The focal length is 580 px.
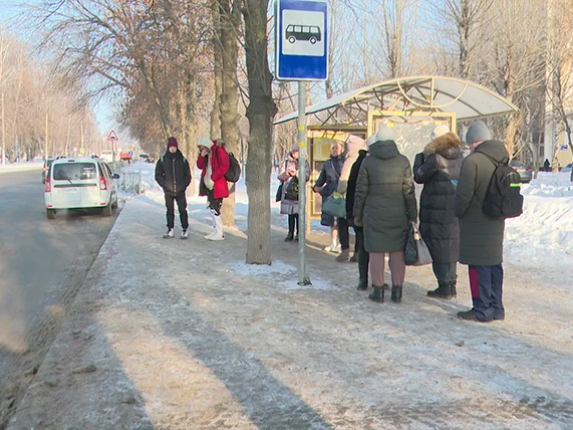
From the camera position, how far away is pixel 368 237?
241 inches

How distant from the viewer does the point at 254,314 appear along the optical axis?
5.59m

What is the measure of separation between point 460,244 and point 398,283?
879 millimetres

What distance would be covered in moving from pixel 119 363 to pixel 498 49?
22.4 m

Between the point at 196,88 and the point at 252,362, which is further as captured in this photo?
the point at 196,88

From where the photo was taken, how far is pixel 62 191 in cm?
1526

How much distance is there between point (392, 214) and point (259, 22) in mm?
3415

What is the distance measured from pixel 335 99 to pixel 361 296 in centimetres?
486

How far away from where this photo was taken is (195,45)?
11821 millimetres

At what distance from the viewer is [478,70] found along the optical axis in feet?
78.4

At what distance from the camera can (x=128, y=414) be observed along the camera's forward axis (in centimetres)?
345

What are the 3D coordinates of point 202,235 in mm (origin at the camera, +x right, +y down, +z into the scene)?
(-1678, 409, 11443)

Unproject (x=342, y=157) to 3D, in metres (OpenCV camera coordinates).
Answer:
(0.87, -0.89, 8.97)

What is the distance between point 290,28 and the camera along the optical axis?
6.69 m

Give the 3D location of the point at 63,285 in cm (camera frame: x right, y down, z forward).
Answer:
(-296, 94, 761)

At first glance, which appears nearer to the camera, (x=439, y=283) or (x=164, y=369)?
(x=164, y=369)

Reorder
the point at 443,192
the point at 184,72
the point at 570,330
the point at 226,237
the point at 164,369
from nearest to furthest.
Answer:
1. the point at 164,369
2. the point at 570,330
3. the point at 443,192
4. the point at 226,237
5. the point at 184,72

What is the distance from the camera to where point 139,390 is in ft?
12.4

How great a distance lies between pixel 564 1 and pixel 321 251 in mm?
18190

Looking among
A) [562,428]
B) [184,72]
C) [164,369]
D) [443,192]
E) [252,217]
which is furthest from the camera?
[184,72]

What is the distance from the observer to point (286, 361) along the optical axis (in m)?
4.34

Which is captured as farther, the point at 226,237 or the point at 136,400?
the point at 226,237

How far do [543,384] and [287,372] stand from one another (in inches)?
68.6
